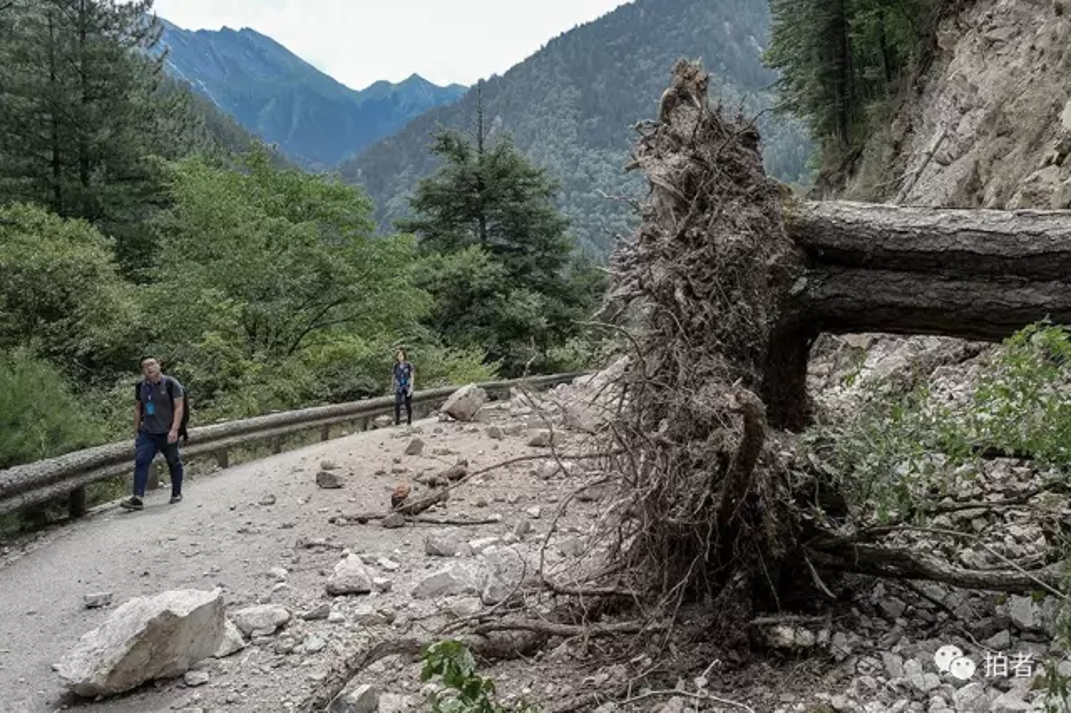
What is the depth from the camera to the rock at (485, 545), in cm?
618.4
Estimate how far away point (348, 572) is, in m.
5.273
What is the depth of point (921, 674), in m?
3.295
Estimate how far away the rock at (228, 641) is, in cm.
433.6
